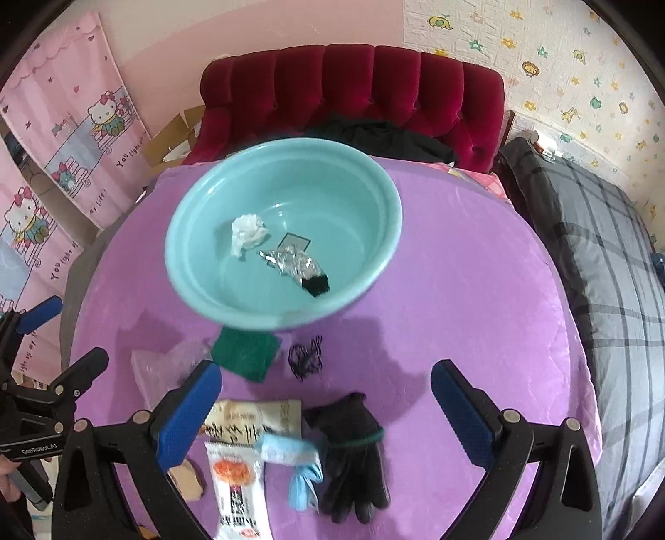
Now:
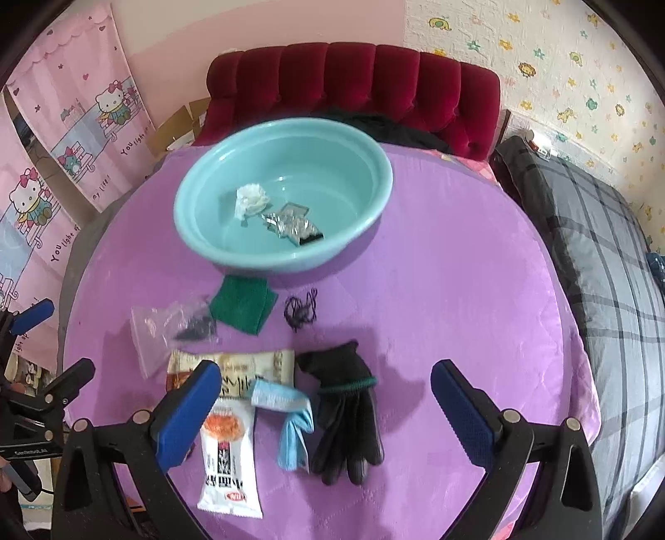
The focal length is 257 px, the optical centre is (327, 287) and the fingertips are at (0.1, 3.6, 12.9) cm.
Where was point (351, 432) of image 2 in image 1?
[359, 480]
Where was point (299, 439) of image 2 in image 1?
[308, 486]
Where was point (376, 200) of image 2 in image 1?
[385, 243]
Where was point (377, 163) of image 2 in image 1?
[384, 193]
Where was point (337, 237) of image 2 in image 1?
[344, 292]
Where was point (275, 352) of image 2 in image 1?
[281, 402]
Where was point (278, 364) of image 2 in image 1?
[285, 414]
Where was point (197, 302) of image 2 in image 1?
[198, 347]
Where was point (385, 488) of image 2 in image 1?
[391, 522]
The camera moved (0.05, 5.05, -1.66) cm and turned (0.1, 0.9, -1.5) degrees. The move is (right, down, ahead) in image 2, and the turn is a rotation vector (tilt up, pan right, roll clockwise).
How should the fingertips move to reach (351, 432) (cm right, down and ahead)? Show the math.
Match in image 1: (359, 480)
Lens distortion: too large to triangulate
Estimated depth ≈ 20.5 cm
Right of the camera ≈ 2.1 cm
Down from the camera ≈ 13.1 cm
Offset = (right, down, depth) - fingertips = (2.1, 13.1, 20.5) - (0.1, 3.6, 12.9) = (2.0, 9.5, 7.6) cm
If I closed now, would that point be between the fingertips? no
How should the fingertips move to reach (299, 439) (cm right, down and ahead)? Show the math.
Match in image 1: (308, 486)
Lens distortion: too large to triangulate
Estimated depth ≈ 20.3 cm
Right of the camera ≈ -2.6 cm
Down from the camera ≈ 13.8 cm
Offset = (right, down, depth) - fingertips = (-2.6, 13.8, 20.3) - (0.1, 3.6, 12.9) = (-2.7, 10.2, 7.4) cm
If I closed now, would that point be between the fingertips? no
